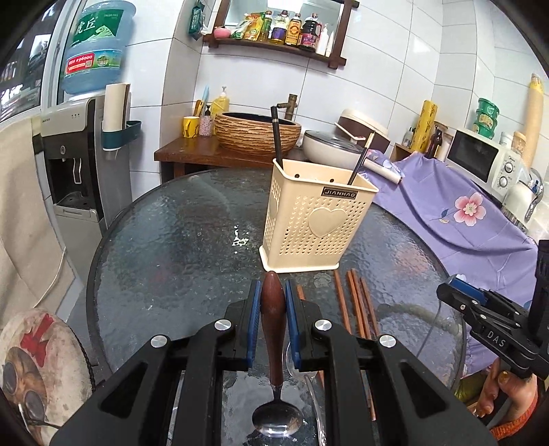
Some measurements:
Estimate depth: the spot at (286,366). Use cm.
About 20.2 cm from the camera.
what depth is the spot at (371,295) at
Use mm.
The depth is 316 mm.
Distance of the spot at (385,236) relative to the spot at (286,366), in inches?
Straight line: 16.6 in.
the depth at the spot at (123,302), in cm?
Roughly 21.4 cm from the viewpoint.
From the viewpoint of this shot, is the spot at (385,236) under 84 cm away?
Yep
